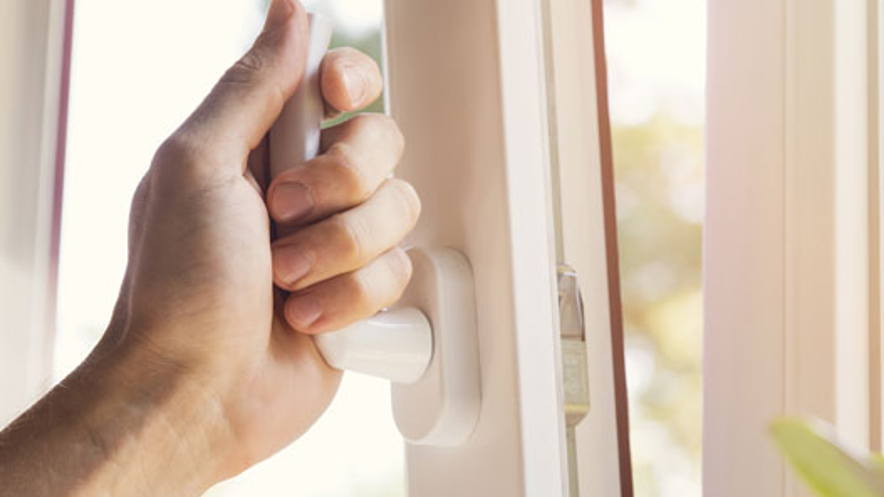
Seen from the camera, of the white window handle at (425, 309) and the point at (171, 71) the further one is the point at (171, 71).
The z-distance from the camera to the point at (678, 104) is 0.608 m.
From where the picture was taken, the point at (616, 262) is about 0.600 m away.
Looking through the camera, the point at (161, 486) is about 0.545 m away.
